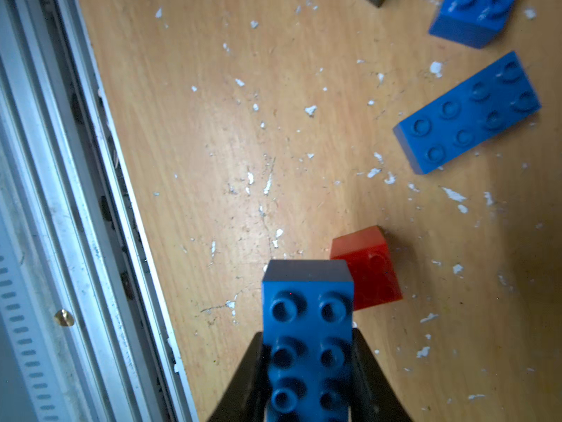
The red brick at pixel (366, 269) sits one hundred twenty-one millimetres from the camera.
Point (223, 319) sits one hundred ninety-nine millimetres from the camera.
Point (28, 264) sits two hundred thirty-four millimetres from the camera.
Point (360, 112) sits one hundred fifty millimetres from the camera.
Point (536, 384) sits one hundred forty-five millimetres from the camera.
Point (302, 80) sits one hundred fifty-six millimetres from the camera.
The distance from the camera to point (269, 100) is one hundred sixty-four millimetres.
